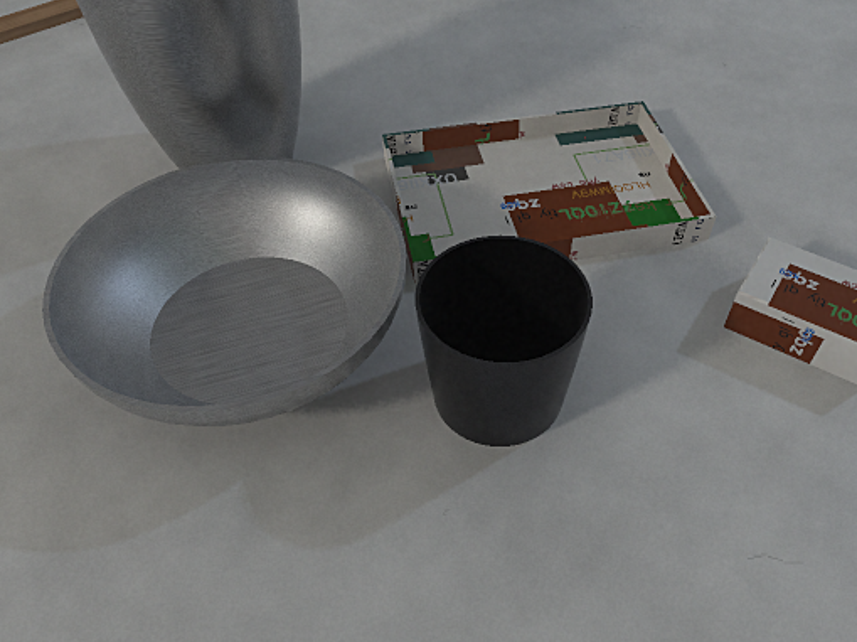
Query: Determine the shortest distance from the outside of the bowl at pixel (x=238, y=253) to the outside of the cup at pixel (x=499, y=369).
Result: 0.3in
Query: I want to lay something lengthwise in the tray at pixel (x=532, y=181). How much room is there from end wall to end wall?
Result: 5.0in
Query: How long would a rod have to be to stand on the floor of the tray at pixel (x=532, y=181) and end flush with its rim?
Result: 0.4in
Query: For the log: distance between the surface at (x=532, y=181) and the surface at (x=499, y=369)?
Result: 6.1in
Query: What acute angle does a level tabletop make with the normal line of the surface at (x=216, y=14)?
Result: 2°
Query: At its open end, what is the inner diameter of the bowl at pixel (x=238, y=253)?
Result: 4.6in
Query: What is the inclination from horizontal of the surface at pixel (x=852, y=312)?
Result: 0°
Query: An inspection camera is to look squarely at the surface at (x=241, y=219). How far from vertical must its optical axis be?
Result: 46°
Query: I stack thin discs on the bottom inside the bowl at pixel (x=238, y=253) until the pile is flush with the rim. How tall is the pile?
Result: 1.2in
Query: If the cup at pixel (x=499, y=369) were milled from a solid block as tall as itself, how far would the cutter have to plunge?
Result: 1.8in
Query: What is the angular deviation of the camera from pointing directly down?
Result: 41°
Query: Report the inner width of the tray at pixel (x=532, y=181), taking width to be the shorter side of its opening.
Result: 3.3in
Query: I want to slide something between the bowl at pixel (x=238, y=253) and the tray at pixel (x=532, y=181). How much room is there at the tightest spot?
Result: 0.6in
